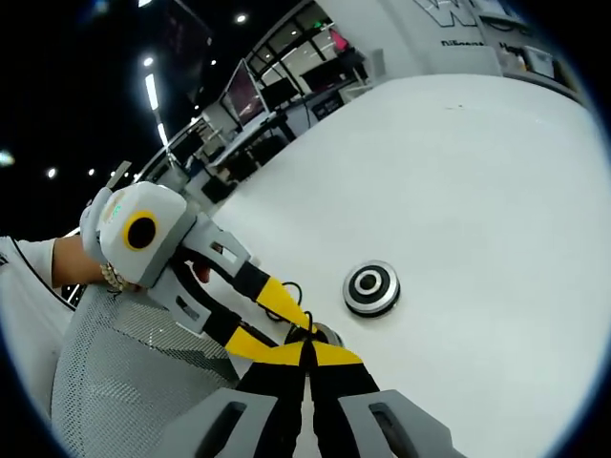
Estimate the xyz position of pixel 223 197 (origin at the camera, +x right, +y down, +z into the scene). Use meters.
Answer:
(-1.613, -0.846, 3.553)

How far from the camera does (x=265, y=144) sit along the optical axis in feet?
8.145

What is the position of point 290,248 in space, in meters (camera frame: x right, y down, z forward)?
(-0.022, 0.009, 0.247)

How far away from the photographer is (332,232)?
0.228 m

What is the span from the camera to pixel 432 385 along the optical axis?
8.5 cm

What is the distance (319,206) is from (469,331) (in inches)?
9.12

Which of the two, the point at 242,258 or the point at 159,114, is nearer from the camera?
the point at 242,258

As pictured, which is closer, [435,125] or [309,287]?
[309,287]

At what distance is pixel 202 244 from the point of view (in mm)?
144

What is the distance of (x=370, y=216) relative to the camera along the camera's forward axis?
0.213 metres

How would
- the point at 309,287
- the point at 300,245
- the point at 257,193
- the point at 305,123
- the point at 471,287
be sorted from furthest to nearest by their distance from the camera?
1. the point at 305,123
2. the point at 257,193
3. the point at 300,245
4. the point at 309,287
5. the point at 471,287

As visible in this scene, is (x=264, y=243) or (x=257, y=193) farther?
(x=257, y=193)

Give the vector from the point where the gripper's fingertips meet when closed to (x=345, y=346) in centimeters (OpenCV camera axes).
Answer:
(2.4, 1.8, 1.1)

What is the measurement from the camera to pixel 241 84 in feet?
1.793

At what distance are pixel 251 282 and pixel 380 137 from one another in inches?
13.54

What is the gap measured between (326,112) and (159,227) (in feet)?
7.356

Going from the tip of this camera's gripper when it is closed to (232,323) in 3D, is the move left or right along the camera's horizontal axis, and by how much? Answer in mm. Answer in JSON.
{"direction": "left", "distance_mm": 56}

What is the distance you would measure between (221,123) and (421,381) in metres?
5.825

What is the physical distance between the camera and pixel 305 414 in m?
0.110

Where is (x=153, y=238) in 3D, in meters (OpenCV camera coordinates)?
(-0.108, -0.002, 0.110)

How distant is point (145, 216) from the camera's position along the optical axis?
0.100 m

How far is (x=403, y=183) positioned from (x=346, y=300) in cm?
16.2

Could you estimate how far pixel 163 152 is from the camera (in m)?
3.848

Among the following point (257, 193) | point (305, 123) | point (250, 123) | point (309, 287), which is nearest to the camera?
point (309, 287)

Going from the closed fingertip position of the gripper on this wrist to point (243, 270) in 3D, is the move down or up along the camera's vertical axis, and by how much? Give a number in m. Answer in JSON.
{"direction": "up", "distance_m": 0.041}

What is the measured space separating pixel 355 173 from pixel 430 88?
54.6 centimetres

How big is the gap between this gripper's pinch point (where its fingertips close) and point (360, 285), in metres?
0.048
